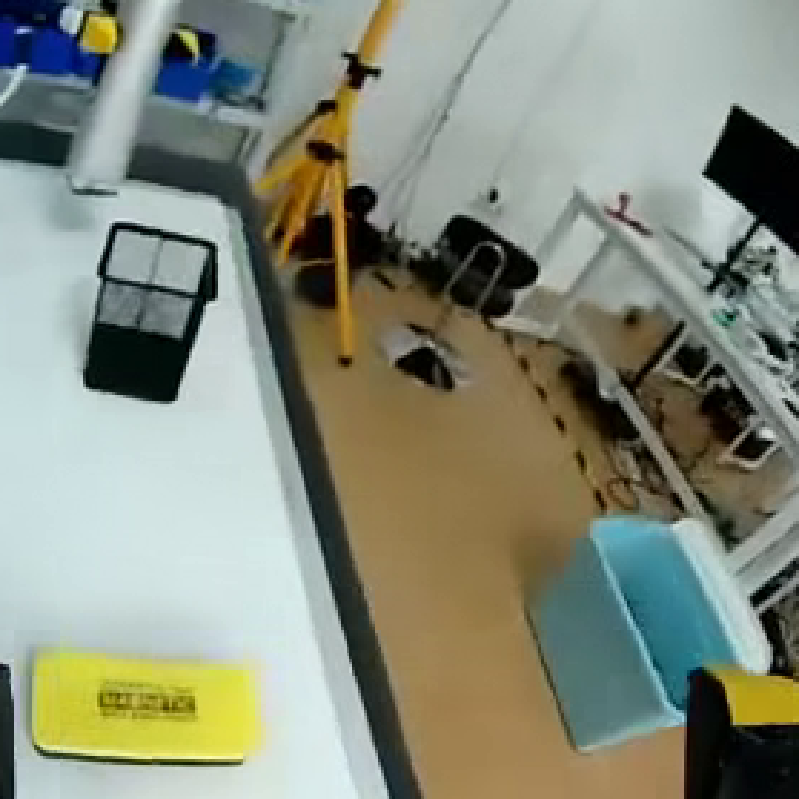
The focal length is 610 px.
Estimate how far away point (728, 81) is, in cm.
254.3
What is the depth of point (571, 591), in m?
1.357
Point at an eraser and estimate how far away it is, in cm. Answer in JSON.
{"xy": [144, 703], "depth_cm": 24.4}
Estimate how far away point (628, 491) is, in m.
2.147
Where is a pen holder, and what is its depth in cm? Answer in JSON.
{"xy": [150, 310], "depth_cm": 36.8}
